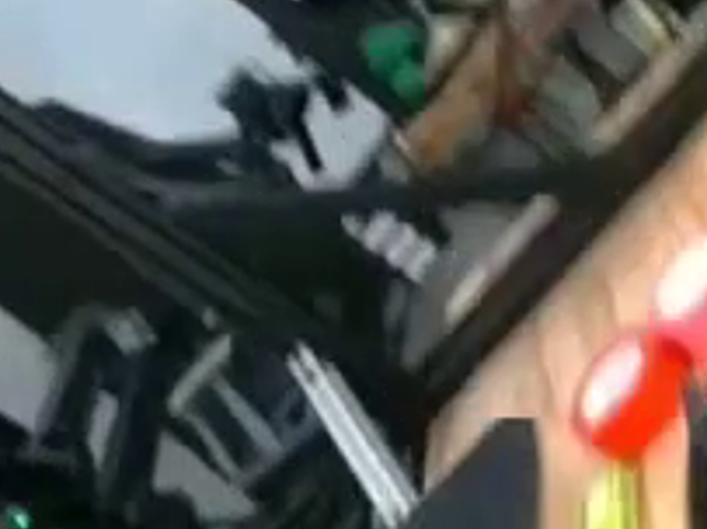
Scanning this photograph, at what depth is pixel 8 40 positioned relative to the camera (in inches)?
145.07

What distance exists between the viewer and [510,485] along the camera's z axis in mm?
87

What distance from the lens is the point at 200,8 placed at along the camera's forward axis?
3.636 metres

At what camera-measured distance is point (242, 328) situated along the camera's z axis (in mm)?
785

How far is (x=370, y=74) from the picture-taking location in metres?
2.185

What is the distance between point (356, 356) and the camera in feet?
2.601

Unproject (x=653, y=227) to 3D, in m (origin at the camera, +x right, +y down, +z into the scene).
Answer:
(0.178, -0.022, 0.658)

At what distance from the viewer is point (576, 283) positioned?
71.5cm

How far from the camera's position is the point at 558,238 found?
2.434 ft

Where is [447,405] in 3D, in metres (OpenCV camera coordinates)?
(0.068, 0.098, 0.794)

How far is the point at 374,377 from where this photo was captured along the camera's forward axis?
79.5cm
